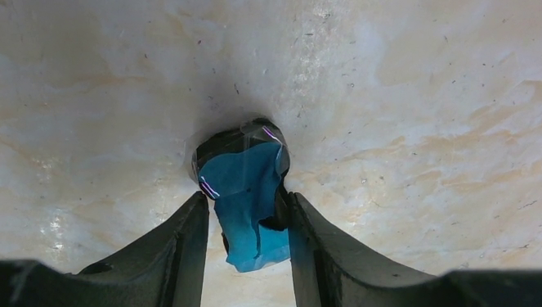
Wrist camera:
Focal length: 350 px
The spot at (x=351, y=143) and the spot at (x=405, y=187) differ in depth, and the closer of them is the spot at (x=351, y=143).
Of the spot at (x=320, y=219) and the spot at (x=326, y=197), the more remote from the camera is the spot at (x=326, y=197).
The z-distance from the camera to the spot at (x=468, y=185) is 199 millimeters.
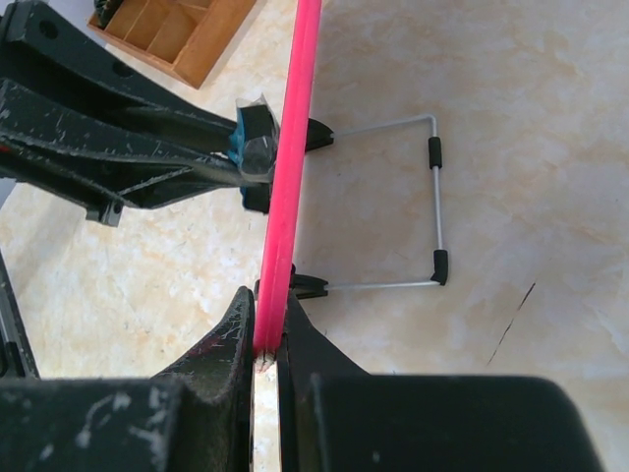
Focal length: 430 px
The spot at (x=542, y=203) and the spot at (x=325, y=243) differ in depth, and the closer of them is the spot at (x=542, y=203).
Of the spot at (x=129, y=311) and the spot at (x=397, y=26), the more remote from the camera is the spot at (x=129, y=311).
The z-distance from the camera to the spot at (x=96, y=112) is 197 millimeters.
